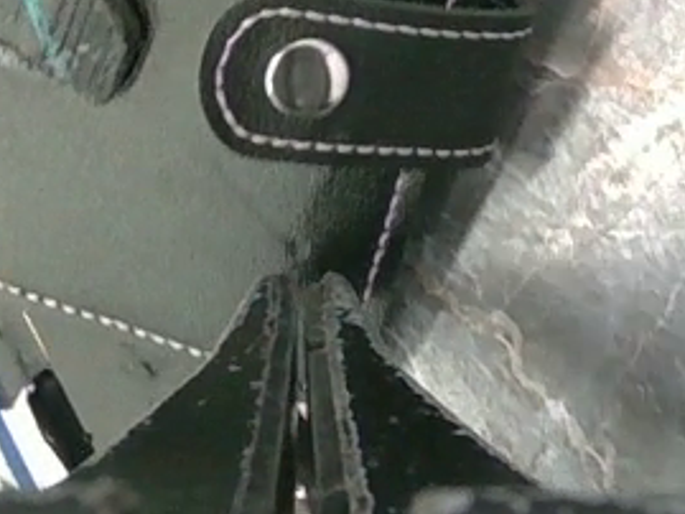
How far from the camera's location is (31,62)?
0.146 m

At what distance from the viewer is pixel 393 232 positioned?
152mm

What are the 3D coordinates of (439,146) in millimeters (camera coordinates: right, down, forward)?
(12, -14, 135)

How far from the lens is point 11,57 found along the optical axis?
5.76 inches

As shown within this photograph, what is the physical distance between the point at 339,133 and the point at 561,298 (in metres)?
0.041

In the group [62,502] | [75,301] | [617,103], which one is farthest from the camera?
[75,301]

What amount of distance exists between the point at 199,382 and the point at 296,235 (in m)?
0.052

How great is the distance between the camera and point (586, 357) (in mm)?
147

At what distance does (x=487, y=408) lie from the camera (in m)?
0.157

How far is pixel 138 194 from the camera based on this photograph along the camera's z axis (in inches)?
6.20

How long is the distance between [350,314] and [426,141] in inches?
0.93

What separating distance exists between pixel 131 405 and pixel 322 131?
9.7 centimetres

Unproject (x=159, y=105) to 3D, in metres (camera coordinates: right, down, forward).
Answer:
(-0.025, -0.021, 0.150)

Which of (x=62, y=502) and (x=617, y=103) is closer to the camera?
(x=62, y=502)

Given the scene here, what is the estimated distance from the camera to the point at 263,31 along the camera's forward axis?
0.118 m

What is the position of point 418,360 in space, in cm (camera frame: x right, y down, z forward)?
(1.1, 1.5, 16.3)

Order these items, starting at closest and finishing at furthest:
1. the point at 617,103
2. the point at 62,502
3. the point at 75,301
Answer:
the point at 62,502 → the point at 617,103 → the point at 75,301

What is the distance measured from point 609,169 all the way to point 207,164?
0.177 feet

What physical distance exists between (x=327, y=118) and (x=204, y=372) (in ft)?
0.115

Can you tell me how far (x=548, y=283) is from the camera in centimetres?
14.9

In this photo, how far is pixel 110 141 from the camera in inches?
6.09

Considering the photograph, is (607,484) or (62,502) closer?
(62,502)
